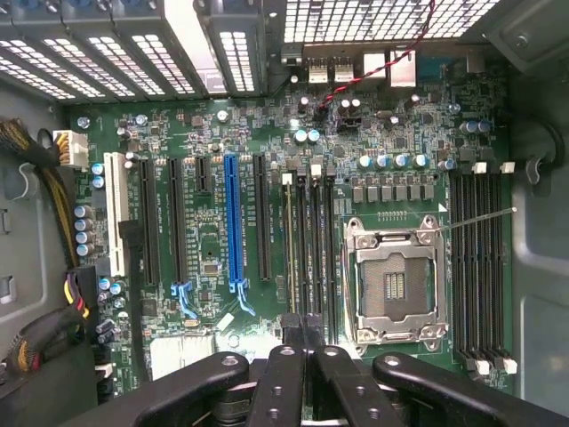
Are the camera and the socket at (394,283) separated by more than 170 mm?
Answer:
yes
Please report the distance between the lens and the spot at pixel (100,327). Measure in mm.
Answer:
248 mm
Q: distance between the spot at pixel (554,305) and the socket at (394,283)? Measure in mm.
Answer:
102 mm
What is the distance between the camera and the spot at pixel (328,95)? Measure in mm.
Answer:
229 mm
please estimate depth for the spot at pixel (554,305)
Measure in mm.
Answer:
228 mm
